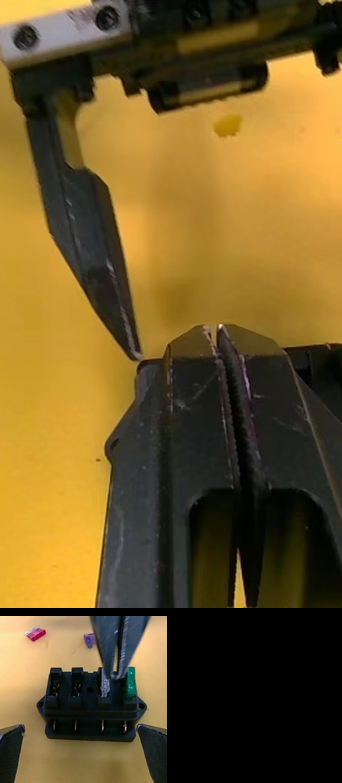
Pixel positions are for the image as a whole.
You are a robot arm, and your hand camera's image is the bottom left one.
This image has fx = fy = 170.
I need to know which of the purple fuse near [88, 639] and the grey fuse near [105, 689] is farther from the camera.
The purple fuse

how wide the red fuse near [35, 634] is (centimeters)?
Around 1.8 centimeters

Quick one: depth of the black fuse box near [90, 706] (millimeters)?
Around 104 millimeters

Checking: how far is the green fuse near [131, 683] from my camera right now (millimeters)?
Around 99 millimeters

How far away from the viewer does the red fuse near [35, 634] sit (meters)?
Around 0.181 meters

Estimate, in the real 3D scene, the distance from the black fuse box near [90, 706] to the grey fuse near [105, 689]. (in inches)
Around 0.6 inches

